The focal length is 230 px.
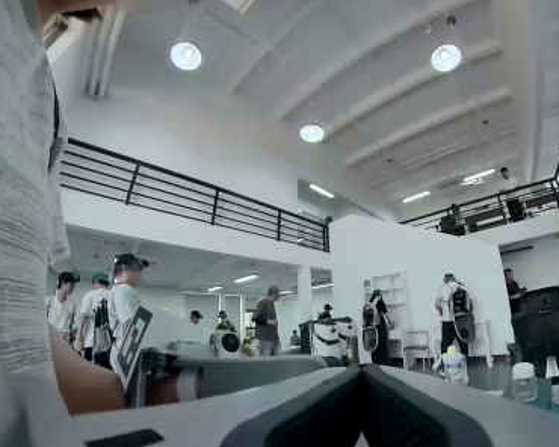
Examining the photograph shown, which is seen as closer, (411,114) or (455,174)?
(411,114)

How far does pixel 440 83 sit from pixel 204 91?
5.674m

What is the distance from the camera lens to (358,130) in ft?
20.735

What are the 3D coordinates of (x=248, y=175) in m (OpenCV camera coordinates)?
(-0.720, -1.078, 5.443)

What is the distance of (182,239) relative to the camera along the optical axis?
413.5cm

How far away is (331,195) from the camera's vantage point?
281.86 inches

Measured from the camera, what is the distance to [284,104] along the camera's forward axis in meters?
5.880

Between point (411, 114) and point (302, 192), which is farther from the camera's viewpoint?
point (302, 192)

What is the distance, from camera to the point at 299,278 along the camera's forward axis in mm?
5209

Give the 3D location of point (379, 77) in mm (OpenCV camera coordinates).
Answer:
(2135, -3628, 4753)

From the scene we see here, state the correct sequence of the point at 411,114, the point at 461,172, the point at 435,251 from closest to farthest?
1. the point at 435,251
2. the point at 411,114
3. the point at 461,172

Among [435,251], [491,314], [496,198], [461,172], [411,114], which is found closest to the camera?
[491,314]

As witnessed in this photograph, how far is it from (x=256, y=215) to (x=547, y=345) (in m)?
5.170

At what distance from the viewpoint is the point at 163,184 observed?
171.07 inches

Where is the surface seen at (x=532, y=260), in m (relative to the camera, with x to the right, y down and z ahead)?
(5.933, 0.730, 3.186)

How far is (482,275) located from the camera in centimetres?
287.5

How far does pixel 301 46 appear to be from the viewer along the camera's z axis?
4427 millimetres

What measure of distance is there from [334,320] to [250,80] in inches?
227.07

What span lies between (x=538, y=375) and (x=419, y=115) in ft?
21.752

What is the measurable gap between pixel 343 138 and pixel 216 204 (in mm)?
4265

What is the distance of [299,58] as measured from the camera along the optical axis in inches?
184.21

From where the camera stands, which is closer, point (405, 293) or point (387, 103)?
point (405, 293)

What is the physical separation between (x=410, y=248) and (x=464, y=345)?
7.298 ft
